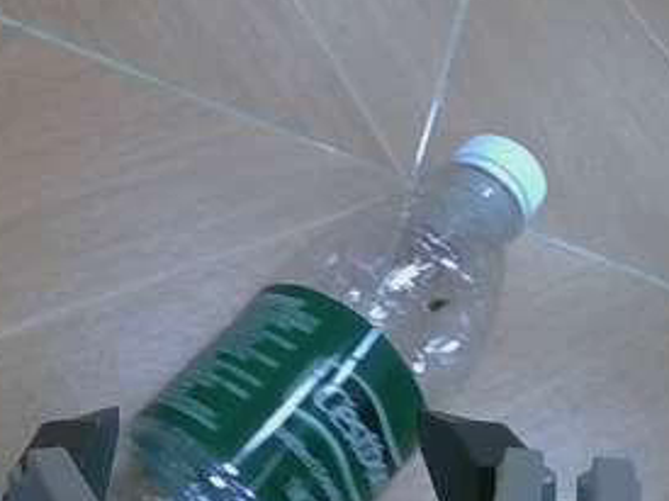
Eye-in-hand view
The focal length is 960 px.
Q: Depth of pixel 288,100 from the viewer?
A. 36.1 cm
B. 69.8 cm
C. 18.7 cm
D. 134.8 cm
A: A
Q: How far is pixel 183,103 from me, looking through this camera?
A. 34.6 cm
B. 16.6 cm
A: A
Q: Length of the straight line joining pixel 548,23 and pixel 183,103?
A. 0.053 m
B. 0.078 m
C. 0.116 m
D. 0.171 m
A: D
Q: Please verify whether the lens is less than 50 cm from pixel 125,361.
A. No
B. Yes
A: B
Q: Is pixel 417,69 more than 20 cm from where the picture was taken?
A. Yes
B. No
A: A
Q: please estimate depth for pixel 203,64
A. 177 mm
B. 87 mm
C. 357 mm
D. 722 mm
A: C
